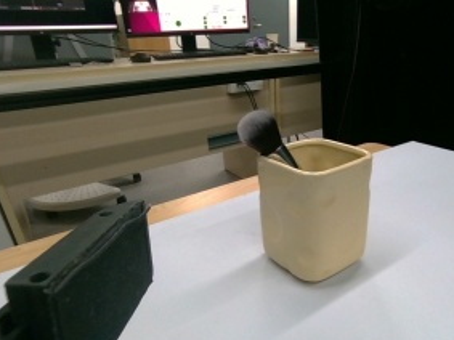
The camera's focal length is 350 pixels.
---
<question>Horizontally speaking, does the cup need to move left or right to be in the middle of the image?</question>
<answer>Left</answer>
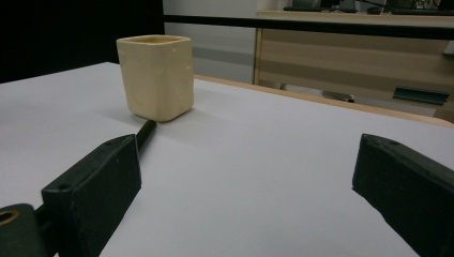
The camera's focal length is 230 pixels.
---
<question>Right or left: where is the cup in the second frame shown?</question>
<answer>Left</answer>
